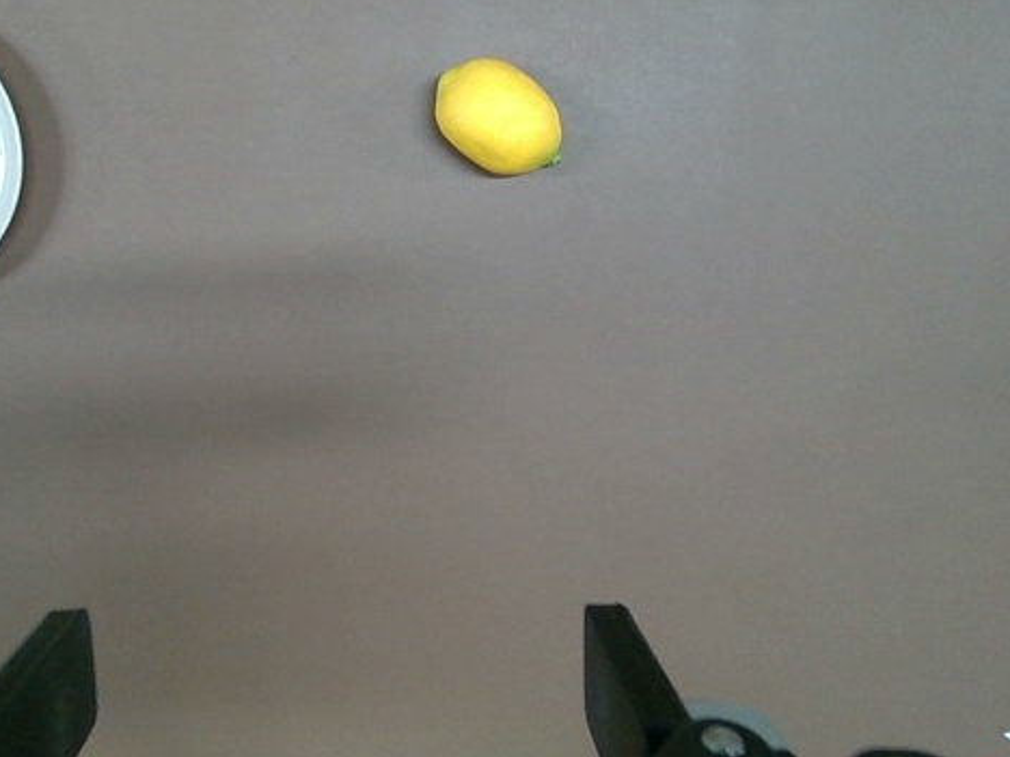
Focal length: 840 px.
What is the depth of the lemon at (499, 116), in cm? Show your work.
True size ~ 7.6 cm
Edge pixels: (437, 116), (560, 116)
Apparent size = 560 - 437 = 123 px
Depth = focal length * true size / apparent size = 840 * 7.6 / 123 = 51.9 cm
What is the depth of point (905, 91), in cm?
54.9
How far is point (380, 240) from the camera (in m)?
0.579
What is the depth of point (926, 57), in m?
0.546
